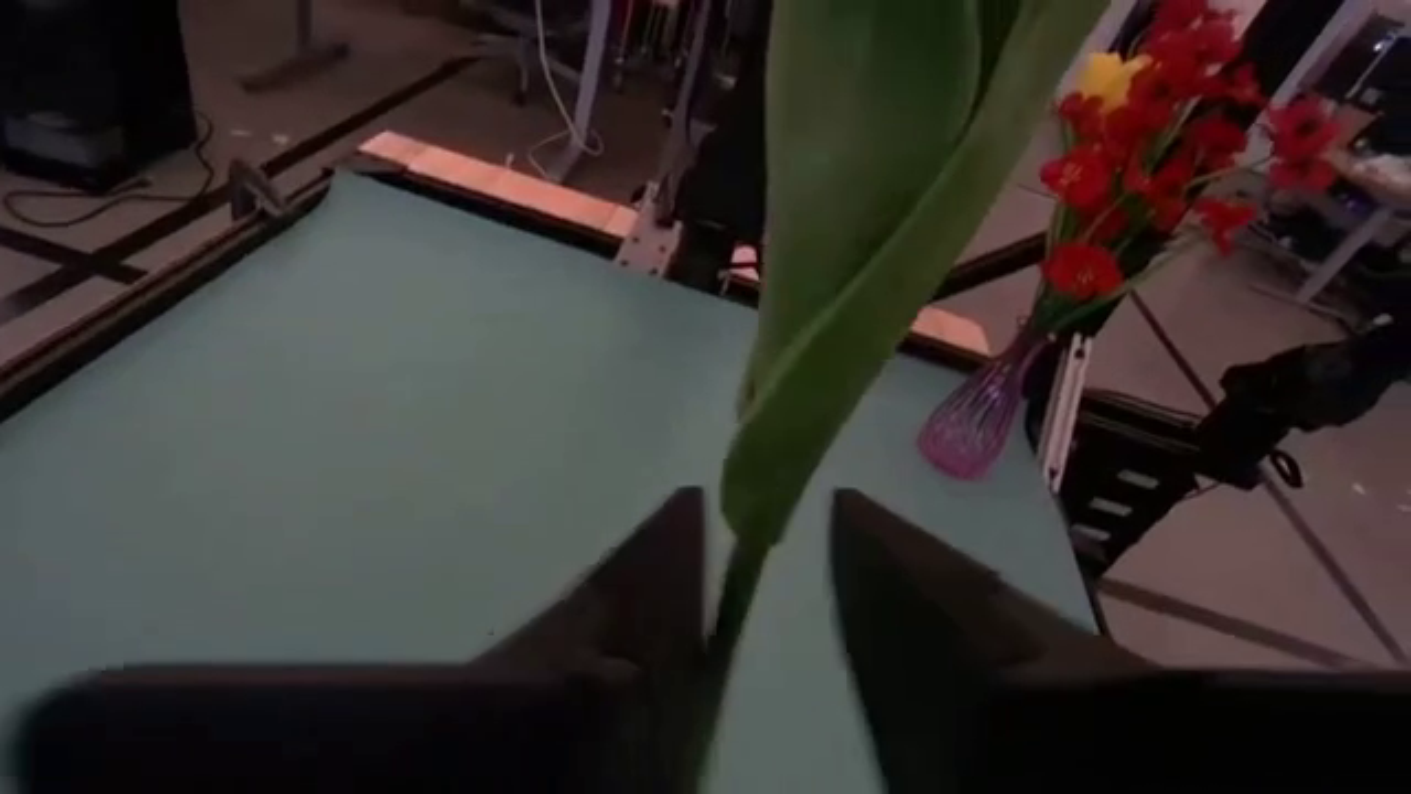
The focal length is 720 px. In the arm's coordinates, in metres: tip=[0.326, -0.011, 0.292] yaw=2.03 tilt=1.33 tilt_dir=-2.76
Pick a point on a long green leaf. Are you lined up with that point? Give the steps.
Long green leaf: pixel (871, 201)
Spot straight below the gripper: (776, 528)
Offset right in the picture ≈ -0.007 m (measured in the arm's xy plane; from this camera angle, the point appears right of the landing spot)
Offset up in the picture ≈ 0.001 m
Picture right, in the arm's axes = (cos(yaw), sin(yaw)) = (cos(2.03), sin(2.03)) = (-0.443, 0.896)
Picture up, in the arm's axes = (-sin(yaw), cos(yaw)) = (-0.896, -0.443)
Move = offset right × picture right + offset up × picture up = -0.007 × (-0.443, 0.896) + 0.001 × (-0.896, -0.443) = (0.002, -0.007) m
New position = tip + move = (0.326, -0.011) + (0.002, -0.007) = (0.328, -0.018) m
Length of the move = √(0.002² + (-0.007)²) = 0.007 m
Lined up (within 0.02 m)? 0.007 < 0.02, so yes
